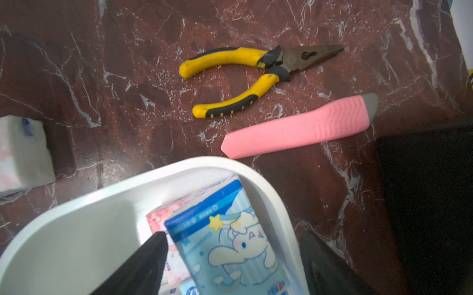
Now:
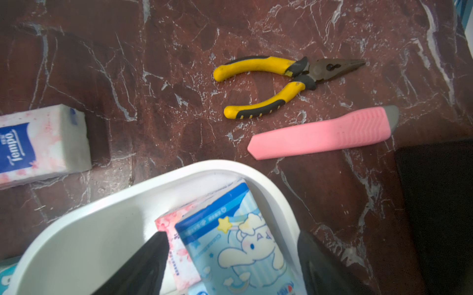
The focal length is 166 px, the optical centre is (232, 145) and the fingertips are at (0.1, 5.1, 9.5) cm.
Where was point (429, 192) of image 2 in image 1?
[407, 182]
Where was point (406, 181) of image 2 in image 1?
[385, 171]
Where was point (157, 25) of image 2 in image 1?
[115, 18]
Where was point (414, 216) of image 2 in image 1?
[393, 206]
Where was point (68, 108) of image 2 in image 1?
[19, 119]
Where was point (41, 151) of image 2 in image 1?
out of view
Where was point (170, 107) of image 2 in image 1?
[136, 109]
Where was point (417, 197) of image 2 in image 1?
[396, 188]
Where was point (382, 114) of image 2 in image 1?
[360, 104]
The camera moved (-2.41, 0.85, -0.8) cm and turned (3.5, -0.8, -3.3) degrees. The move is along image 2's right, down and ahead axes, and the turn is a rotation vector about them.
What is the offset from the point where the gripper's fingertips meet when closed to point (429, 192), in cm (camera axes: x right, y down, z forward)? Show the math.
Same point in image 1: (407, 182)
Lens distortion: small
Corrected for the turn = (407, 182) rotated by (-3.5, 0.8, 3.3) degrees = (412, 204)
Disparity in x = 412 - 429 = -17 px
Pixels from centre = 412 - 232 = 180 px
Depth = (focal length * move right - pixels from centre * move ahead) / disparity = (166 * (-2.41) - 180 * (-0.8)) / (-17) = (-400.06 - (-144)) / (-17) = -256.06 / (-17) = 15.1 cm
Right of the camera ~ 18.0 cm
Down from the camera ~ 4.0 cm
Offset = (right, down, depth) - fingertips = (18.0, 4.0, 15.1) - (0.1, 5.1, 9.5) = (17.9, -1.1, 5.6) cm
Between the fingers? no
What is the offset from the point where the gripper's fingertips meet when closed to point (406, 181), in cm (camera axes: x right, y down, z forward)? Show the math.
Same point in image 1: (385, 171)
Lens distortion: small
Corrected for the turn = (385, 171) rotated by (-3.5, 0.8, 3.3) degrees = (389, 191)
Disparity in x = 389 - 406 = -17 px
Pixels from centre = 389 - 232 = 157 px
Depth = (focal length * move right - pixels from centre * move ahead) / disparity = (166 * (-2.41) - 157 * (-0.8)) / (-17) = (-400.06 - (-125.6)) / (-17) = -274.46 / (-17) = 16.1 cm
Right of the camera ~ 16.9 cm
Down from the camera ~ 3.3 cm
Offset = (right, down, depth) - fingertips = (16.9, 3.3, 16.1) - (0.1, 5.1, 9.5) = (16.8, -1.8, 6.6) cm
Between the fingers? no
